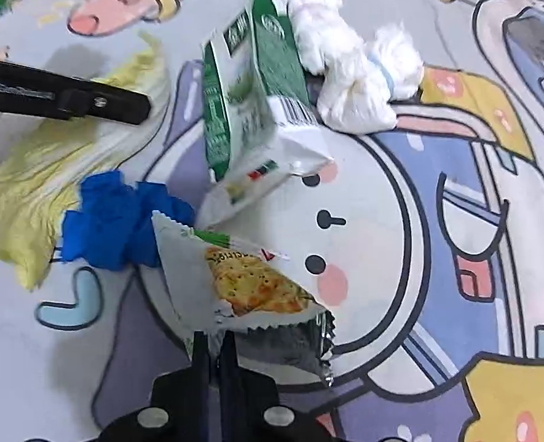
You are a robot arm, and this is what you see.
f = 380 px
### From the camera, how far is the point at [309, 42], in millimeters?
approximately 214 millimeters

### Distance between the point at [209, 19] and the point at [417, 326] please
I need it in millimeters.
approximately 289 millimeters

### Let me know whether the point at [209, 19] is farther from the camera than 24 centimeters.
yes

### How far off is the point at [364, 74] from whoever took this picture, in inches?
approximately 7.6 inches

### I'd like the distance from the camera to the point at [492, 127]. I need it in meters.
approximately 0.205 meters

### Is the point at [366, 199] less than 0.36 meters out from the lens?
yes

